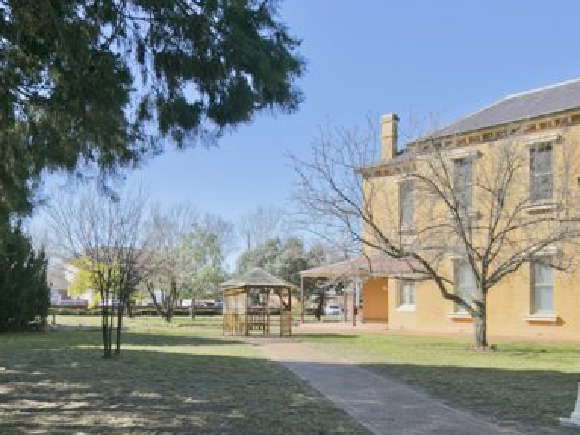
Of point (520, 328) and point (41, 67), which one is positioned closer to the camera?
point (41, 67)

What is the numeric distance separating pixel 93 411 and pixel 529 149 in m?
17.3

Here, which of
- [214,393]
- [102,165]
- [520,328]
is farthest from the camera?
[520,328]

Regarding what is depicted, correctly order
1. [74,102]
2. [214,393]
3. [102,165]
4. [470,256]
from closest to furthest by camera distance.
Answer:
1. [74,102]
2. [102,165]
3. [214,393]
4. [470,256]

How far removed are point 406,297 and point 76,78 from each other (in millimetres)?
24276

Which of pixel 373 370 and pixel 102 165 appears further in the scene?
pixel 373 370

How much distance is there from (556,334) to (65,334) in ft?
62.0

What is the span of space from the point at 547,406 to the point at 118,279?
11.2 metres

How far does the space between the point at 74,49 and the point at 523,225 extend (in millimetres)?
15192

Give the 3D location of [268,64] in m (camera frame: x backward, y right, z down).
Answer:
(-4.93, -0.17, -1.23)

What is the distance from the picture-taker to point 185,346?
61.6 ft

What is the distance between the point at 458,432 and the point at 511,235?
1567cm

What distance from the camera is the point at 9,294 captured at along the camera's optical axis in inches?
935

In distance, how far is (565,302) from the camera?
71.0 ft

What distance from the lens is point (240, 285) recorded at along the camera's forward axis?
24.9 meters

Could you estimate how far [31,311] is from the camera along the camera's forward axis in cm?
2490

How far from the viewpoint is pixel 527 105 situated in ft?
82.0

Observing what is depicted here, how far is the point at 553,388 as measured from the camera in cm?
1053

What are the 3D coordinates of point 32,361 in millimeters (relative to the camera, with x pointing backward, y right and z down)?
(-13518, -5893, 3315)

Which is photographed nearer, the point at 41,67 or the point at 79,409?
the point at 41,67

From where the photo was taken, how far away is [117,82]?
210 inches

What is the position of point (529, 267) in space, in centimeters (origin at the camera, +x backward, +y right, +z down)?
(-2246, 901, 193)

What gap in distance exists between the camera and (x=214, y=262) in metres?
49.8
